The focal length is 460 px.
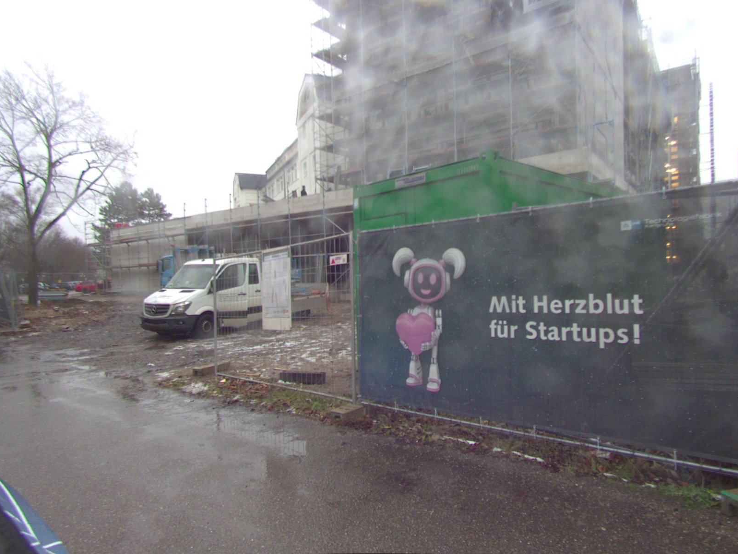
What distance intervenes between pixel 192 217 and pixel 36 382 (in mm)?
27195

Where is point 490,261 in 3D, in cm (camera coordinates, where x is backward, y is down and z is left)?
(-404, -13, -107)

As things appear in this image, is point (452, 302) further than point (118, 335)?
No

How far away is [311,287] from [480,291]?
2.34m

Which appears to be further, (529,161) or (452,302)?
(529,161)

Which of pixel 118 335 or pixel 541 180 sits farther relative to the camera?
pixel 118 335

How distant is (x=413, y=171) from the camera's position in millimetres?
5957

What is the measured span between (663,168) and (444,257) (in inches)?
2606

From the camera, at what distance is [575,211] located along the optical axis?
636 cm

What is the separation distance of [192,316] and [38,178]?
15.8 meters

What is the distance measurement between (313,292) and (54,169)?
75.4ft

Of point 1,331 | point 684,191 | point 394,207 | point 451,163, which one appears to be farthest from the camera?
point 684,191

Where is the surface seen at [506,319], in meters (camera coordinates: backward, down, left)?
(-3.90, 0.35, -1.17)

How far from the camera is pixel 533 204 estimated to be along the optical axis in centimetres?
565

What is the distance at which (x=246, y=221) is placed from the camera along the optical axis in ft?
96.7

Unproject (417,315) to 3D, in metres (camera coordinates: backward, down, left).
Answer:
(-4.48, 0.36, -0.48)

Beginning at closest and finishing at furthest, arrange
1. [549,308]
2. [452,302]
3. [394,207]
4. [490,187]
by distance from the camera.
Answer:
[549,308] → [452,302] → [490,187] → [394,207]

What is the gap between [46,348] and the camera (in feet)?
38.0

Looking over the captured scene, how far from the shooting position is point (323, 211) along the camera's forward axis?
25.6 meters

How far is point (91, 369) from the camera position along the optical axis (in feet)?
28.6

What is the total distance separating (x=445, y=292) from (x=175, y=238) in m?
33.2

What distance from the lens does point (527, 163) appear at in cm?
547

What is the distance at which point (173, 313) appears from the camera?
41.0 feet
